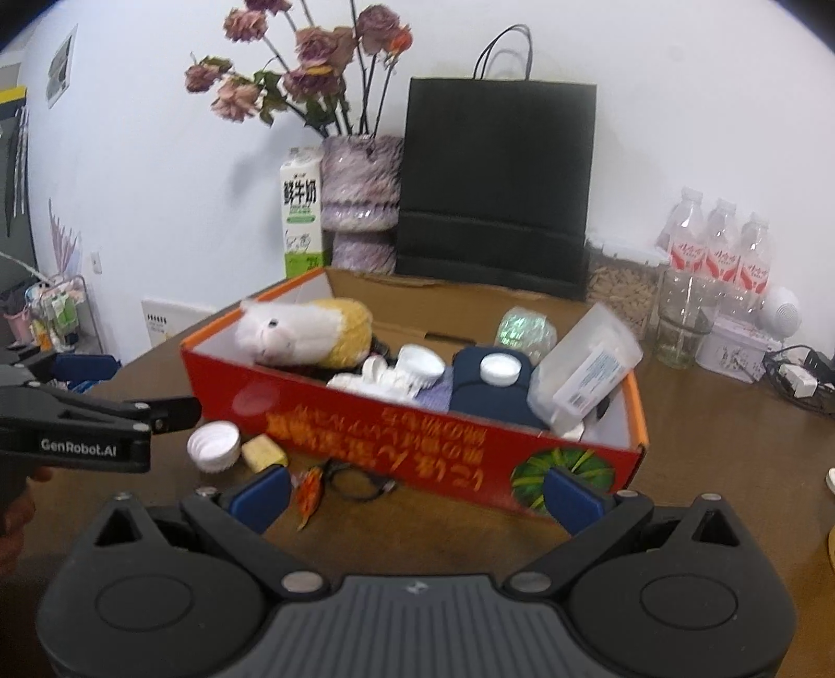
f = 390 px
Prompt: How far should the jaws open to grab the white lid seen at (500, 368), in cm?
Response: 3.1 cm

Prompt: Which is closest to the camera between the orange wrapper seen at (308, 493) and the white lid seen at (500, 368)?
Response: the orange wrapper

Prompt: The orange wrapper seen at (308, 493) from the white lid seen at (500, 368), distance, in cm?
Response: 16.4 cm

